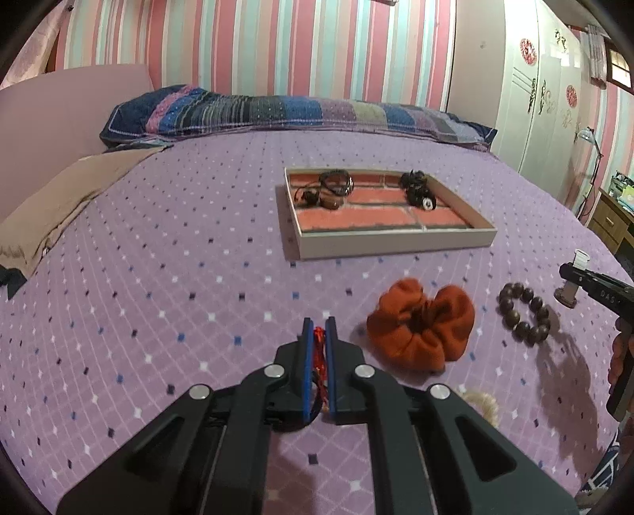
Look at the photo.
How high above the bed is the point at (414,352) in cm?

2.7 centimeters.

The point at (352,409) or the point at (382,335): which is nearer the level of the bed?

The point at (382,335).

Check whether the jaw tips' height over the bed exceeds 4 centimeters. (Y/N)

Y.

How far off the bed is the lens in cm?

18.2 centimeters.

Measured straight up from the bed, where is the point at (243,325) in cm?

0.0 centimeters.

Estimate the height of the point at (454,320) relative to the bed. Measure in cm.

4.9 centimeters.

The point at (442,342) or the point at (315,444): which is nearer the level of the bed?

The point at (315,444).

